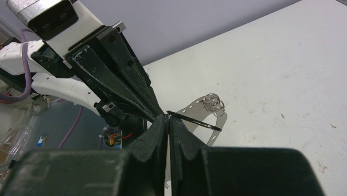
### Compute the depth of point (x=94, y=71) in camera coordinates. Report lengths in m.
0.188m

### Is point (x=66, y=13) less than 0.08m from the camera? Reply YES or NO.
NO

